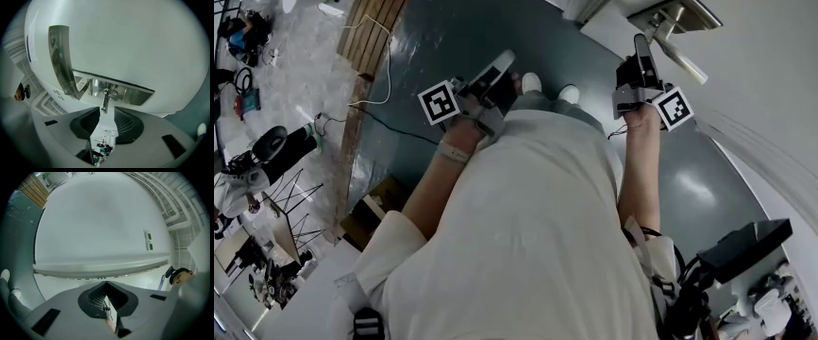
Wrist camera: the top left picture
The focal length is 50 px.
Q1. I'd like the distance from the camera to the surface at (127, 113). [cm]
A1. 6.7

